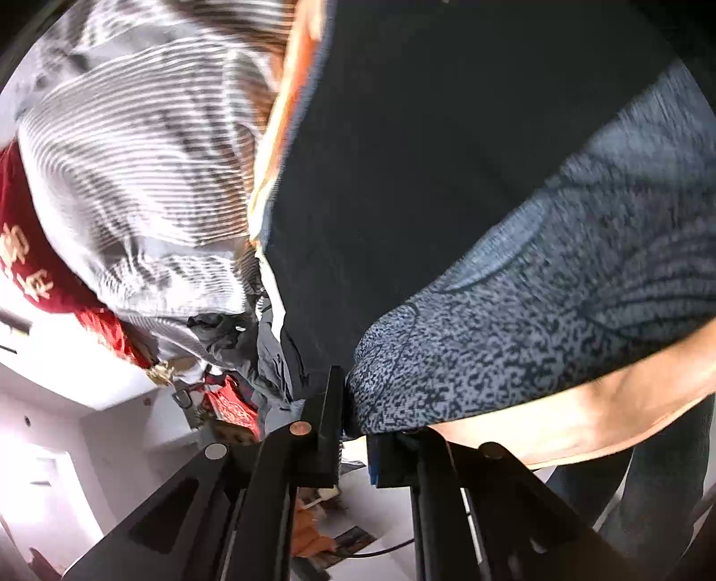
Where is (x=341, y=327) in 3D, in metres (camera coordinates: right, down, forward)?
(-0.012, 0.026, 0.270)

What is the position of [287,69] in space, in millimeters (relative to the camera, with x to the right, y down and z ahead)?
(-79, -277, 239)

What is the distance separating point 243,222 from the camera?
0.462 meters

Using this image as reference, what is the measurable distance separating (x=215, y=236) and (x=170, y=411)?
9.957 ft

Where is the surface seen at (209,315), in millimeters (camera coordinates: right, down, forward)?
(-412, 42, 721)

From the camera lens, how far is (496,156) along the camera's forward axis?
0.317 feet

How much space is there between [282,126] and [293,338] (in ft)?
1.015

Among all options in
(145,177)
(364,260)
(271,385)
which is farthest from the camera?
(271,385)

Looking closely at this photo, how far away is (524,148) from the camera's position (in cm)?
8.5

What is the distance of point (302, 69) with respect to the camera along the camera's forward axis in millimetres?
237

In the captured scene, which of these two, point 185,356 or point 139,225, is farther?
point 185,356

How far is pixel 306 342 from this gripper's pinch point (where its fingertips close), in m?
0.256

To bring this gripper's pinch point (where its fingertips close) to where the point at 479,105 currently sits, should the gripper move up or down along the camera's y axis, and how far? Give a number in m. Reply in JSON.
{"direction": "up", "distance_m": 0.125}

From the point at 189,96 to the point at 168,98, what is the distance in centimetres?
3.4

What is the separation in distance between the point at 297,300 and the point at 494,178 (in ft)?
0.954

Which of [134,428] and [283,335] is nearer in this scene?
[283,335]

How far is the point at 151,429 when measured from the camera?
88.02 inches

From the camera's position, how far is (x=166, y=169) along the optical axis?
319 mm

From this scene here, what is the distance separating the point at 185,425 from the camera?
257.1cm

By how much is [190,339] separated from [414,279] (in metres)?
0.952

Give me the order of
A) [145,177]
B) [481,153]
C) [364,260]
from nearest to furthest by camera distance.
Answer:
[481,153]
[364,260]
[145,177]

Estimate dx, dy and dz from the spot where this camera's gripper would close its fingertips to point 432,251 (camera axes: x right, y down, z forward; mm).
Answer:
(41, -63, 15)

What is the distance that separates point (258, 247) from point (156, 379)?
1072 millimetres

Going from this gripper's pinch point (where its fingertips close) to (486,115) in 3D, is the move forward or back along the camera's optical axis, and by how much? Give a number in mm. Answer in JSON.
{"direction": "back", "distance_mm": 37}

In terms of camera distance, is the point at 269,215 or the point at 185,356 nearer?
the point at 269,215

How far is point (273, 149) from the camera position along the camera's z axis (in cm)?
32.8

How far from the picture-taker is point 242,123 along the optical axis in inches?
11.67
